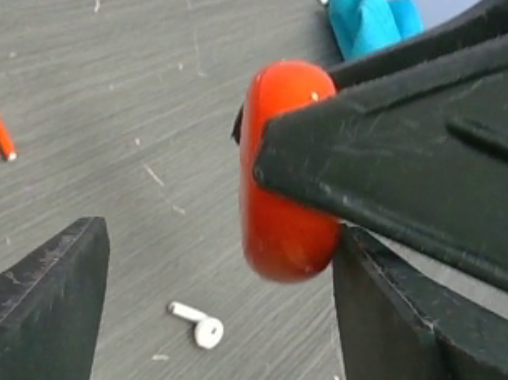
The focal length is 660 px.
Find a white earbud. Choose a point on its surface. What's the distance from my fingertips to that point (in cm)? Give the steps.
Where the fingertips would meet: at (216, 235), depth ≈ 14.9 cm
White earbud: at (205, 325), depth ≈ 35.5 cm
Ahead = object depth − fingertip depth = 35.5 − 14.9 = 20.6 cm
Right of the fingertips ≈ -0.9 cm
Down from the fingertips ≈ 7.3 cm
Straight-line distance = √(ahead² + right² + down²) = √(20.6² + (-0.9)² + 7.3²) = 21.9 cm
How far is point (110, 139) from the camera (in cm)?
40.0
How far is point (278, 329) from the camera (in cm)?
39.7
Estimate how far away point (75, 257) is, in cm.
11.9
